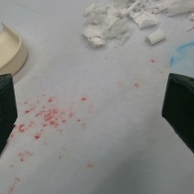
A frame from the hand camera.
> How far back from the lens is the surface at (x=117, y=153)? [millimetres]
about 139mm
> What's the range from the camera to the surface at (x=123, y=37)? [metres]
about 0.205m
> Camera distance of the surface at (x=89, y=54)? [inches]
about 8.0in
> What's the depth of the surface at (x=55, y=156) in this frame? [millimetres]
about 147mm
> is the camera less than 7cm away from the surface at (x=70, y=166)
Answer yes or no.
no
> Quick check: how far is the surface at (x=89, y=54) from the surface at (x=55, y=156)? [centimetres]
about 10.7cm
